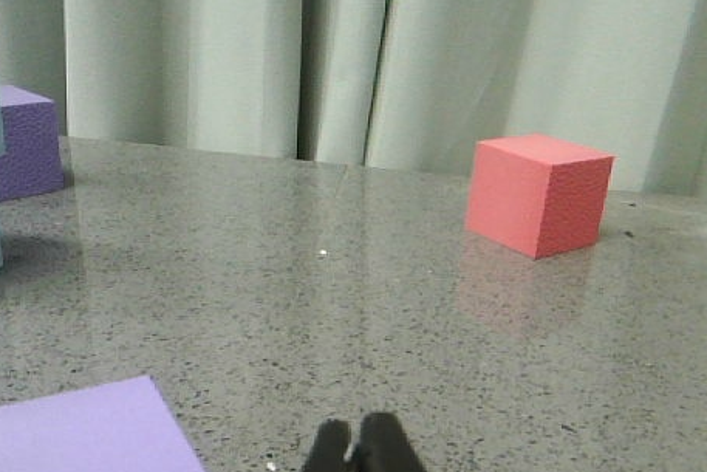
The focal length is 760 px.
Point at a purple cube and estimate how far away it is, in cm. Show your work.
Pixel: (28, 169)
Opposite edges: (22, 90), (30, 195)
Apparent size = √((30 − 22)² + (195 − 90)²) = 105 px
Real size ≈ 6.8 cm
Depth = focal length × real size ÷ apparent size = 760 × 6.8 ÷ 105 = 49.2 cm
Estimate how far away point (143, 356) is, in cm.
32.5
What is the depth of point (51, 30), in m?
0.66
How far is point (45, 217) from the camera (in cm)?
46.7
